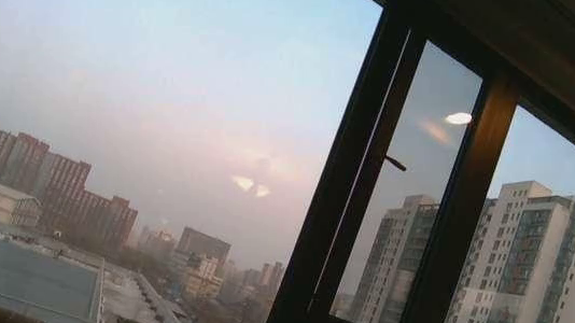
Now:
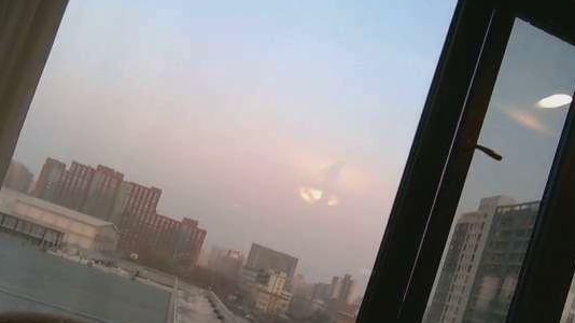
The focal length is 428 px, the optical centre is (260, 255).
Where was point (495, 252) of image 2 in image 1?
[415, 247]
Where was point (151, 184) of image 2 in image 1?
[79, 158]
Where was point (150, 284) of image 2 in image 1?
[74, 264]
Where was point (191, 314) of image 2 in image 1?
[117, 297]
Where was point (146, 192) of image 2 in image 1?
[74, 166]
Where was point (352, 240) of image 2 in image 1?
[282, 230]
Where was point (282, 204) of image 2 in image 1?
[215, 189]
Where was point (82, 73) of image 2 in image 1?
[5, 34]
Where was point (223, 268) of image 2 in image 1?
[152, 251]
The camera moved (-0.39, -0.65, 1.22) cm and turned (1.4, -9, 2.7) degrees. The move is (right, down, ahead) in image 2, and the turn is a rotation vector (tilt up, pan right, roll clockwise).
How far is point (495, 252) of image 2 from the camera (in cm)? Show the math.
Match in image 1: (415, 247)
Lens distortion: small
With the camera's turn undone = (415, 247) rotated by (-1.4, 9, -2.7) degrees = (496, 248)
Disparity in y = 248 - 252 = -4 px, too small to triangulate
Depth by eye: about 93.1 cm
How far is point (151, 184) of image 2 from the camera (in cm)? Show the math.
Match in image 1: (79, 158)
Lens distortion: small
With the camera's turn undone = (79, 158) rotated by (-1.4, 9, -2.7) degrees = (151, 180)
Disparity in y = 180 - 184 = -4 px, too small to triangulate
Depth by eye: about 79.9 cm
